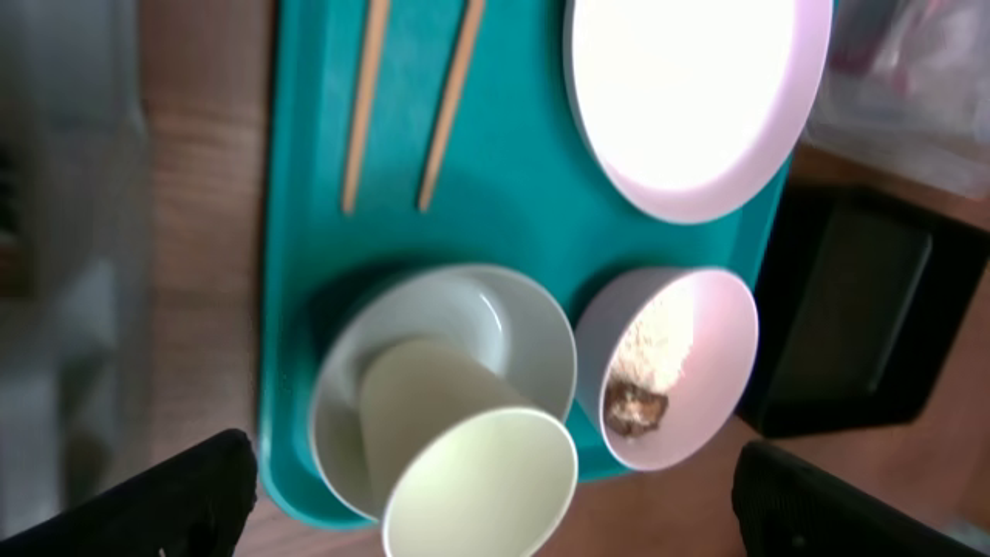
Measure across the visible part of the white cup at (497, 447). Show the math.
Physical size ~ 7.8 cm
Endpoints: (365, 447), (574, 447)
Apparent size = 574 - 365 = 209 px
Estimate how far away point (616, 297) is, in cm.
26.9
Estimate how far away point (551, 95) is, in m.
0.242
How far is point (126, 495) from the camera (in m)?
0.066
